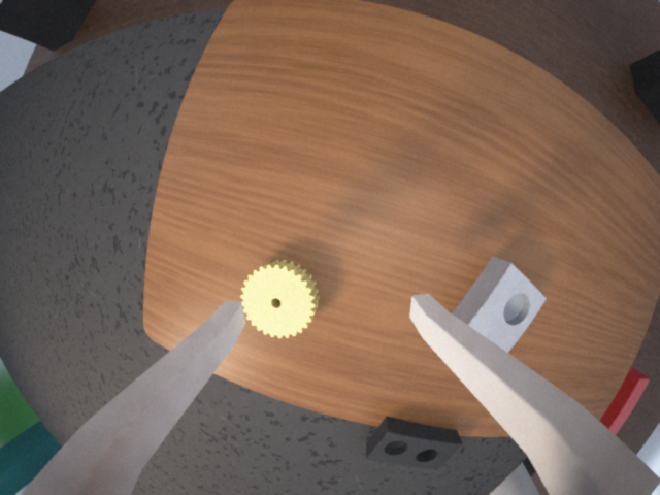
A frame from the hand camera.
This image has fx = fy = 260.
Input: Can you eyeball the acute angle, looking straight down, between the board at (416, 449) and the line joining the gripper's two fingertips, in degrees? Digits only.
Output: 23
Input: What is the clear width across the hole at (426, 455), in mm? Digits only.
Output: 18
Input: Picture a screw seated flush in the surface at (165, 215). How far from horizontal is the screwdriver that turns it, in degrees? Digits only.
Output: 90
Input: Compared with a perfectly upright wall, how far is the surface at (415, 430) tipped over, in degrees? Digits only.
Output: 0
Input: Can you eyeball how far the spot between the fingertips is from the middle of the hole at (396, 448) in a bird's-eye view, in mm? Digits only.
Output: 134
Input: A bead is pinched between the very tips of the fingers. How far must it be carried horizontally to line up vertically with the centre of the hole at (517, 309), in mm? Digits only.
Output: 112
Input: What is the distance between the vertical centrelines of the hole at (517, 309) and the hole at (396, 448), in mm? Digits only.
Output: 133
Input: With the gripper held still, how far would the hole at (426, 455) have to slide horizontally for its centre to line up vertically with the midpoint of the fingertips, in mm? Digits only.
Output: 158
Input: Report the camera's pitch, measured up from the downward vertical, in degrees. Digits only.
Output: 9
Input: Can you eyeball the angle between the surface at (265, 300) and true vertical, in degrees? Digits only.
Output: 89
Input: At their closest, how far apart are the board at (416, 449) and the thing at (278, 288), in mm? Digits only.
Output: 100
